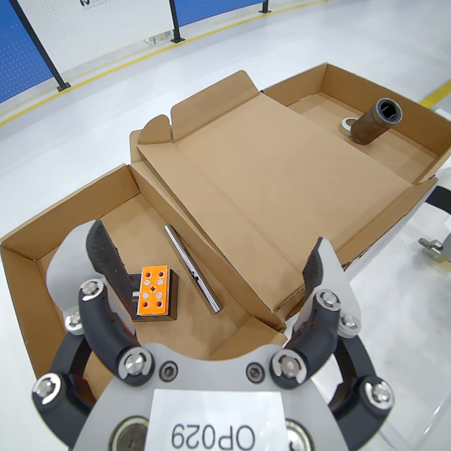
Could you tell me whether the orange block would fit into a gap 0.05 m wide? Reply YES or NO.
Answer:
YES.
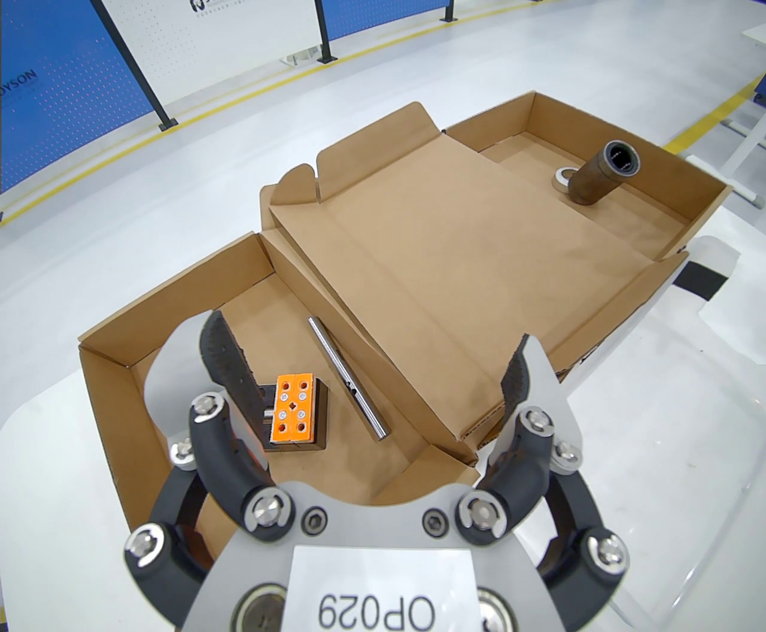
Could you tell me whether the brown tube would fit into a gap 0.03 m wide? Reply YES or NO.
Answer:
NO.
